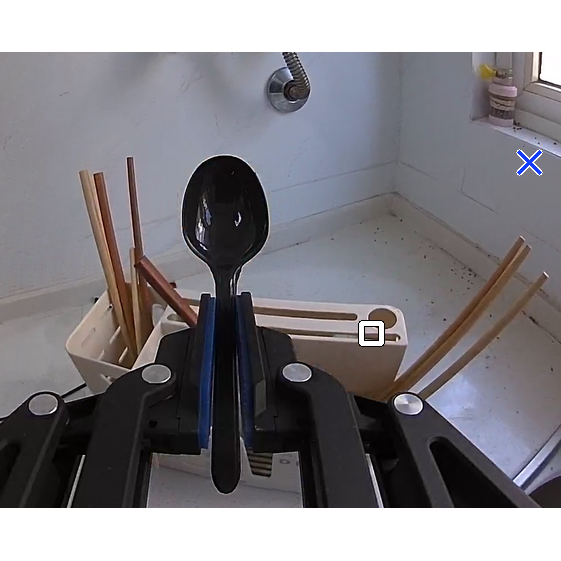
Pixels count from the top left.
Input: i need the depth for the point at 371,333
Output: Roughly 0.22 m from the viewpoint.
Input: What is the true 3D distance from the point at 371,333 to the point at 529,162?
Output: The distance is about 0.35 m.
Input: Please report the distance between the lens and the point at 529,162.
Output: Looks like 0.37 m.
